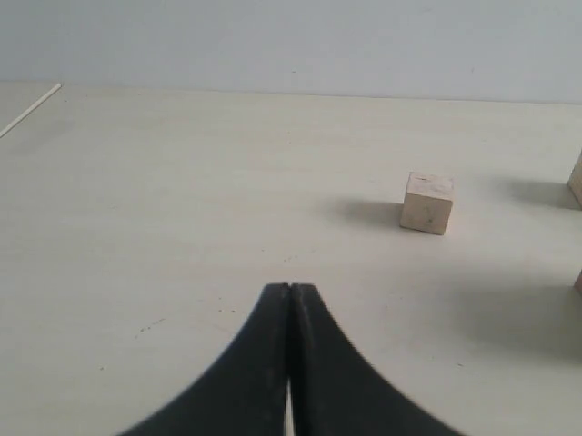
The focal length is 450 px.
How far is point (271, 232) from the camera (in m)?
0.408
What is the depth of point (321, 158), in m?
0.518
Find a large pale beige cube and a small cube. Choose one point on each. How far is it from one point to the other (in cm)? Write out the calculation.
Large pale beige cube: pixel (575, 182), depth ≈ 47.3 cm
Small cube: pixel (427, 208), depth ≈ 39.9 cm
Offset in the image plane ≈ 17.7 cm
Depth offset = 47.3 − 39.9 = 7.4 cm
Total distance = √(offset in the image plane² + depth offset²) = √(17.7² + 7.4²) = 19.2 cm
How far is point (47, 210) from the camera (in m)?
0.431
